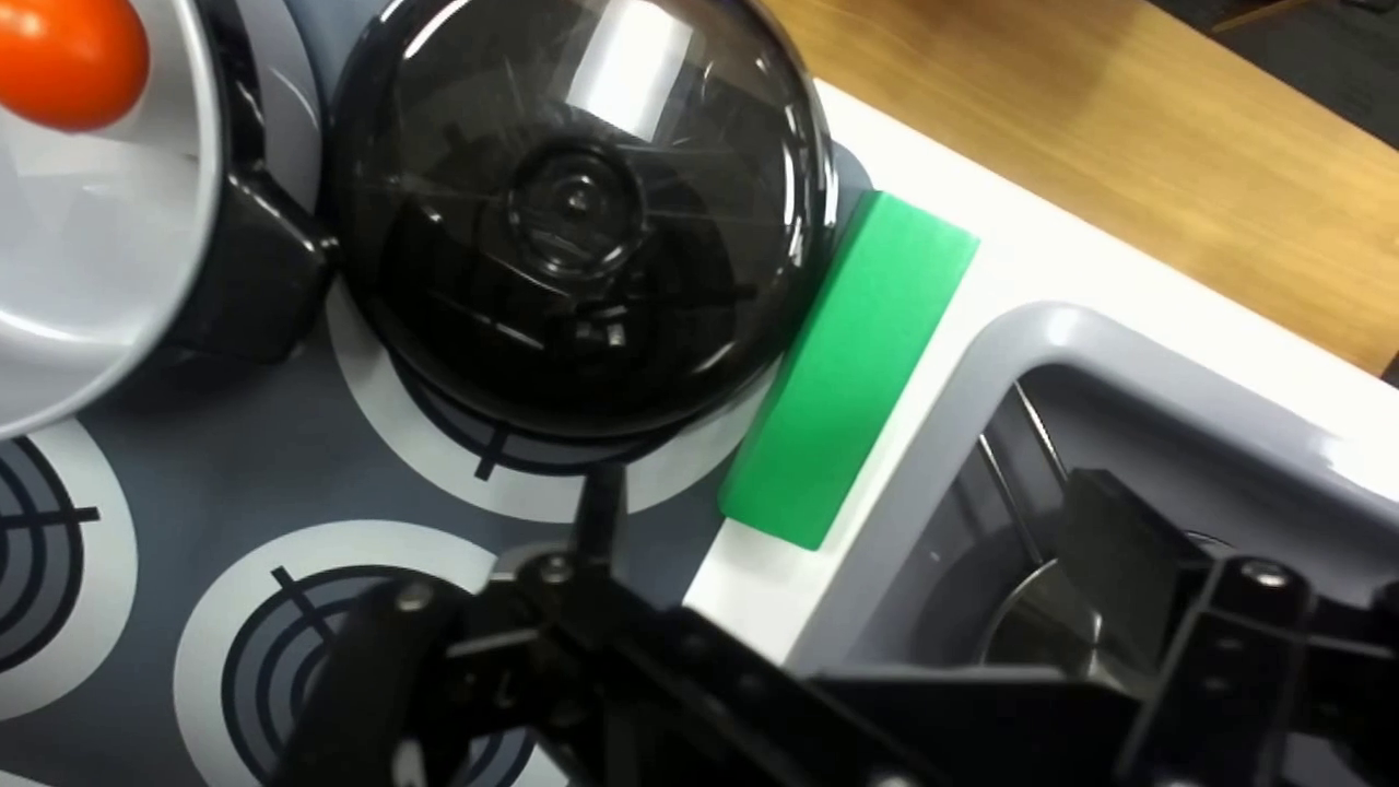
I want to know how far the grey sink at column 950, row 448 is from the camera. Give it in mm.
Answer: It's about 220mm away.
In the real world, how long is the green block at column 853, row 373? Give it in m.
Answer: About 0.089m.
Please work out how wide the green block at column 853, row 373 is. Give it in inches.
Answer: 1.2in wide.
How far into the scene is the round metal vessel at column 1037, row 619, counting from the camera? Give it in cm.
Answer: Roughly 30.5cm from the viewpoint.
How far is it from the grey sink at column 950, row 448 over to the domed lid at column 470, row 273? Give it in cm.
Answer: Roughly 13.4cm in a straight line.
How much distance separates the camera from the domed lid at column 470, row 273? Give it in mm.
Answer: About 191mm.
